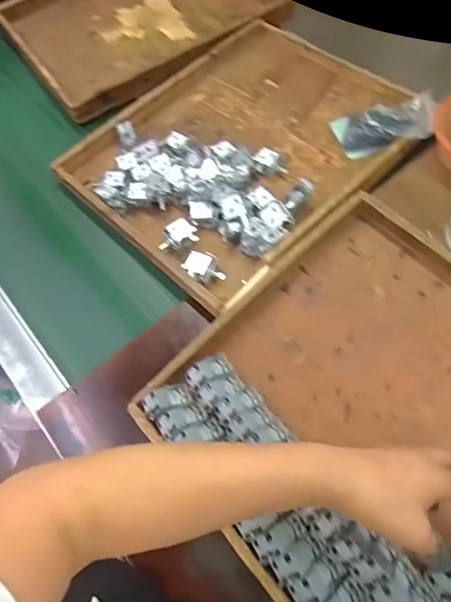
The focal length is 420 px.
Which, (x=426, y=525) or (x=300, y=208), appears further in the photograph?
(x=300, y=208)

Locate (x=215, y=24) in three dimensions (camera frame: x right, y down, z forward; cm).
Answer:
(-2.1, -55.3, 84.9)

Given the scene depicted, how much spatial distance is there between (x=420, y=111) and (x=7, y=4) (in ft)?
2.729

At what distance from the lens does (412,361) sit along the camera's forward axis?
48.3 centimetres

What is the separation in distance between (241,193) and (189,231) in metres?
0.094

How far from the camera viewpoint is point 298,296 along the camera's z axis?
536 mm

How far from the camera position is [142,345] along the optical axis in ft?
1.847

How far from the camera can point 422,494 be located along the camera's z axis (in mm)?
327

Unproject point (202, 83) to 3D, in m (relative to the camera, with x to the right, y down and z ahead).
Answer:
(-0.041, -0.386, 0.755)

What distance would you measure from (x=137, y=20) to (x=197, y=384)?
77.3 centimetres

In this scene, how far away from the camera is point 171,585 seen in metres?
0.440

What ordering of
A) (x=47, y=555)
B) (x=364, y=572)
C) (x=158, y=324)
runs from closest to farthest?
(x=47, y=555)
(x=364, y=572)
(x=158, y=324)

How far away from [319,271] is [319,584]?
0.336 m

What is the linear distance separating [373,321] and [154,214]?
1.158 feet

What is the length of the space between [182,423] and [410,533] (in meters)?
0.233

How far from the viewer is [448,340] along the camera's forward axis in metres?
0.482

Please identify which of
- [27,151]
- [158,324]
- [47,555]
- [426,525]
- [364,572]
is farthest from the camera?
[27,151]

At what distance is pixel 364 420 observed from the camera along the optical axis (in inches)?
18.65

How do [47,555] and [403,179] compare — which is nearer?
[47,555]

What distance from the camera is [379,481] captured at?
0.318 m

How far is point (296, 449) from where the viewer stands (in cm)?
32.9

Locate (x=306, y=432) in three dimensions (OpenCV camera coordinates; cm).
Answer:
(9.2, 15.0, 48.3)
